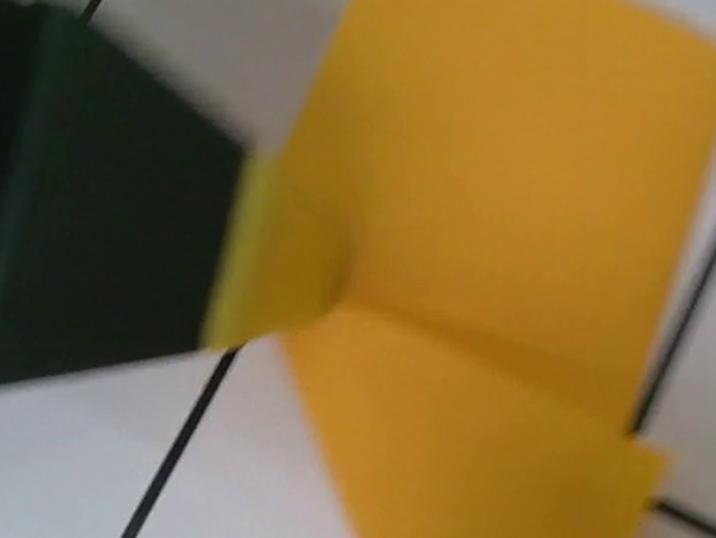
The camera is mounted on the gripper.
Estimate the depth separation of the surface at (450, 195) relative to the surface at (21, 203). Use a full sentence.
Relative to the camera, the surface at (450, 195) is deeper than the surface at (21, 203) by 8.7 centimeters.
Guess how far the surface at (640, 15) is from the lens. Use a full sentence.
In camera coordinates, the surface at (640, 15) has a depth of 19.4 centimeters.
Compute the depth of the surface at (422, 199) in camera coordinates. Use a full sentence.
The camera sees the surface at (422, 199) at a depth of 19.1 centimeters.
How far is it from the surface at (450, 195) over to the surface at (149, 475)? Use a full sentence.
As the crow flies, the surface at (450, 195) to the surface at (149, 475) is 10.5 centimeters.
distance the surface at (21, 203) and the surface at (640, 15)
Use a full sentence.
The distance separating the surface at (21, 203) and the surface at (640, 15) is roughly 16.0 centimeters.
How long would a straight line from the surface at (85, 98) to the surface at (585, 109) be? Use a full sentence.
From the surface at (85, 98) to the surface at (585, 109) it is 12.7 centimeters.
